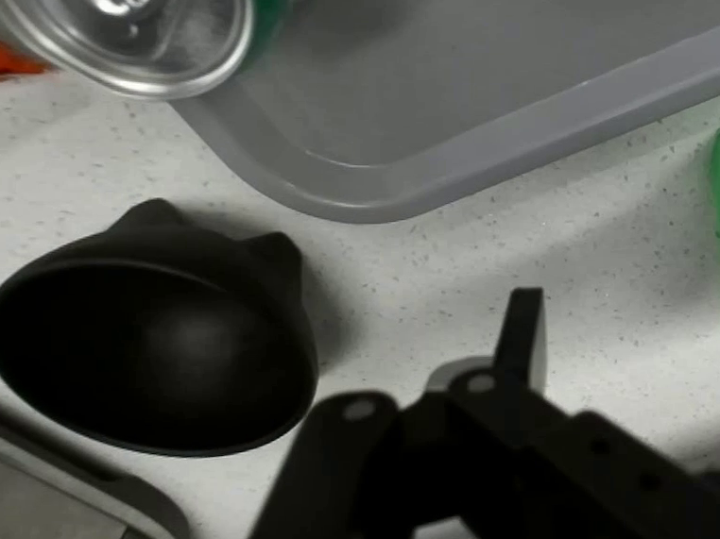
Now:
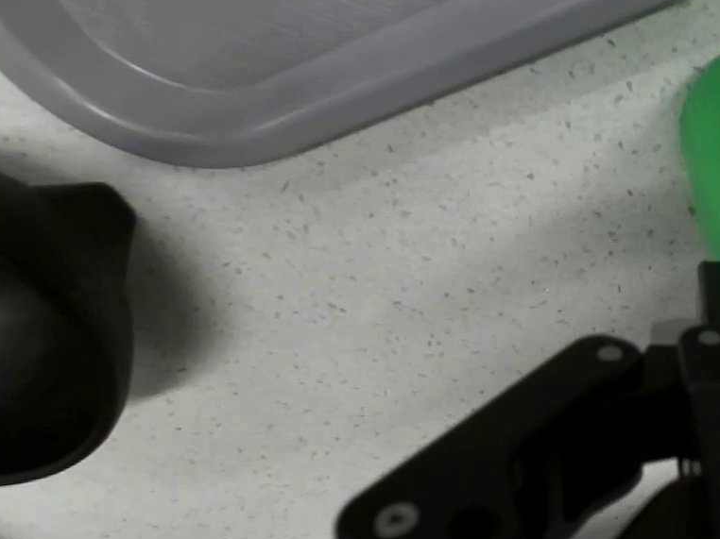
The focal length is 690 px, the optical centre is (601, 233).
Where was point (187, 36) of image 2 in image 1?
[351, 131]
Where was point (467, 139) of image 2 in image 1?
[549, 190]
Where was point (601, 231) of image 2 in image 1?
[648, 251]
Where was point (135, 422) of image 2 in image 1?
hidden
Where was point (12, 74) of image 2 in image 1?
[236, 167]
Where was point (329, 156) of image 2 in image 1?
[447, 206]
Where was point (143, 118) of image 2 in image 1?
[321, 191]
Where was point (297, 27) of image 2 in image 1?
[431, 122]
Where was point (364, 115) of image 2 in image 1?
[481, 184]
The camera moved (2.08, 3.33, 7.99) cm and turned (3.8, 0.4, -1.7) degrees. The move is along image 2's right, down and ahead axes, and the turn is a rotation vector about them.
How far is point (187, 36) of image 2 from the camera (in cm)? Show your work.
Match in image 1: (351, 131)
Lens distortion: small
Corrected for the turn = (351, 131) rotated by (-3.8, -0.4, 1.7) degrees = (350, 170)
Shift in x = 350 - 187 = 163 px
Pixels from centre = 350 - 601 = -251 px
Depth = (focal length · move right - pixels from centre · move ahead) / shift = (690 · 2.08 - (-251) · 7.99) / 163 = (1435.2 - (-2005.49)) / 163 = 3440.69 / 163 = 21.1 cm
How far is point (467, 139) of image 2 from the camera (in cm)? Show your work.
Match in image 1: (549, 190)
Lens distortion: small
Corrected for the turn = (549, 190) rotated by (-3.8, -0.4, 1.7) degrees = (545, 234)
Shift in y = 234 - 139 = 95 px
Pixels from centre = 234 - 233 = 1 px
Depth = (focal length · move down - pixels from centre · move ahead) / shift = (690 · 3.33 - 1 · 7.99) / 95 = (2297.7 - 7.99) / 95 = 2289.71 / 95 = 24.1 cm
